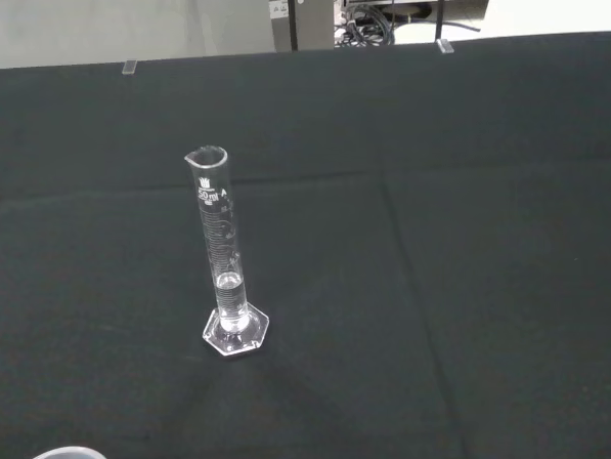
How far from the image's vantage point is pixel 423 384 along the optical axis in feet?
1.749

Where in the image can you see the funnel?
(63,458)

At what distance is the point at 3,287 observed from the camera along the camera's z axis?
0.631 meters

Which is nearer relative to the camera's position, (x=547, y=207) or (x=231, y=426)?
(x=231, y=426)

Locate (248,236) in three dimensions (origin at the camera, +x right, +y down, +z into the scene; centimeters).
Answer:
(-6.2, 0.7, 67.8)

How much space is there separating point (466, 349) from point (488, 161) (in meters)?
0.295

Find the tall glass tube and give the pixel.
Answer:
(225,257)

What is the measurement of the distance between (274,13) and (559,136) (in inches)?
50.63

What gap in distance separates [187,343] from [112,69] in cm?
56.7

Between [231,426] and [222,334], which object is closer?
[231,426]

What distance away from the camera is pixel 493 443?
493mm

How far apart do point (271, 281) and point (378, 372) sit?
14.7 centimetres

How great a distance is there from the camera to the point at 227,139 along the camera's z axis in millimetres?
819

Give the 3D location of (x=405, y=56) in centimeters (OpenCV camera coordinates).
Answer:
(15.7, -27.0, 98.1)

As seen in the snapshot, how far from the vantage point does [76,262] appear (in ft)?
2.143

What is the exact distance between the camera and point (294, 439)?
1.637 feet

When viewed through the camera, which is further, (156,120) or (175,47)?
(175,47)

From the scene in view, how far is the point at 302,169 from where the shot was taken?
30.15 inches

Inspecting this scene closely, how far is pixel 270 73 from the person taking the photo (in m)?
0.951
